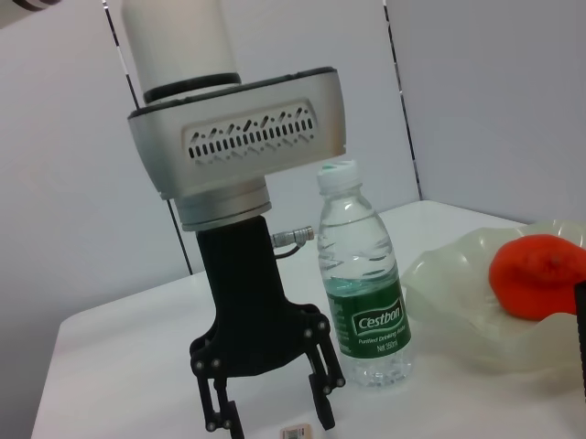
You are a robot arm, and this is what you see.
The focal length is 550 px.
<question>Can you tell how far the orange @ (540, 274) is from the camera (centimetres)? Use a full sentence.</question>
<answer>The z-distance from the camera to the orange @ (540, 274) is 45.6 centimetres.</answer>
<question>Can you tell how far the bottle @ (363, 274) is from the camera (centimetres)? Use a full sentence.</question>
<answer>The z-distance from the camera to the bottle @ (363, 274) is 41.7 centimetres.</answer>
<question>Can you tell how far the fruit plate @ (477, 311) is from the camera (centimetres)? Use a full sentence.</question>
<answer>The z-distance from the camera to the fruit plate @ (477, 311) is 51.3 centimetres.</answer>
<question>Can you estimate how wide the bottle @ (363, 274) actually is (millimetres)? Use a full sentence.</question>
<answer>From the image, the width of the bottle @ (363, 274) is estimated at 58 millimetres.</answer>
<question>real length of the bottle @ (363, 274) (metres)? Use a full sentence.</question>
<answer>The longest visible dimension of the bottle @ (363, 274) is 0.179 metres.</answer>
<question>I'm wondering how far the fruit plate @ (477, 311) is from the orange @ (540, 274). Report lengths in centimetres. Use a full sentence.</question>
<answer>The fruit plate @ (477, 311) lies at a distance from the orange @ (540, 274) of about 7.7 centimetres.</answer>
